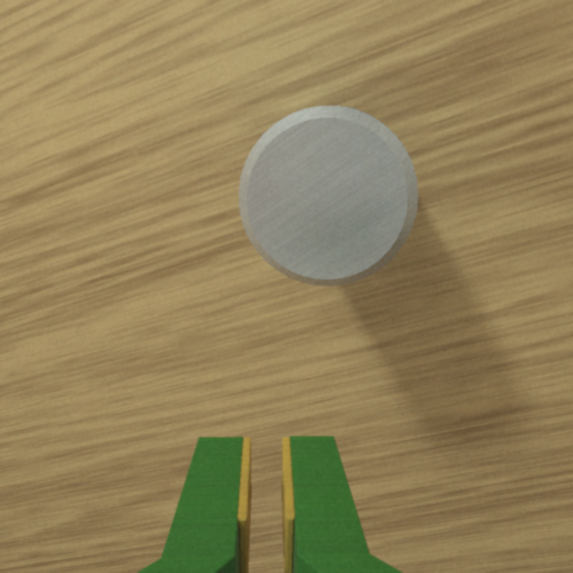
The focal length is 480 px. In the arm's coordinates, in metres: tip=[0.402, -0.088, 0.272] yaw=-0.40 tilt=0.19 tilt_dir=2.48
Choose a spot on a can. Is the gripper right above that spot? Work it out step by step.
Can: at (327, 195)
Going straight down, the gripper lands at: (327, 243)
Error right in the picture ≈ 0.006 m
Error up in the picture ≈ 0.046 m
Picture right, in the arm's axes = (cos(yaw), sin(yaw)) = (cos(-0.40), sin(-0.40)) = (0.921, -0.389)
Picture up, in the arm's axes = (-sin(yaw), cos(yaw)) = (0.389, 0.921)
Move = error right · picture right + error up · picture up = 0.006 · (0.921, -0.389) + 0.046 · (0.389, 0.921) = (0.023, 0.040) m
New position = tip + move = (0.402, -0.088) + (0.023, 0.040) = (0.425, -0.048) m
Distance to move = √(0.023² + 0.040²) = 0.046 m
Lined up (within 0.02 m)? 0.046 ≥ 0.02, so no
